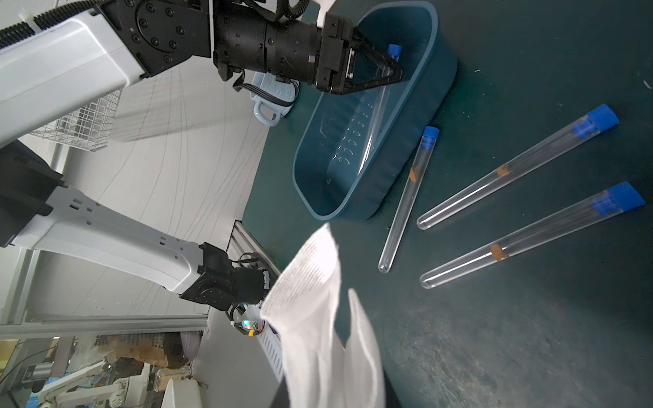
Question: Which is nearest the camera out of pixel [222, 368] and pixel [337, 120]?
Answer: Going with pixel [337, 120].

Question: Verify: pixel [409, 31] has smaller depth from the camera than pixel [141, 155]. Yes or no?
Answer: yes

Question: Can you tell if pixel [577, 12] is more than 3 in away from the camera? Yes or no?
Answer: yes

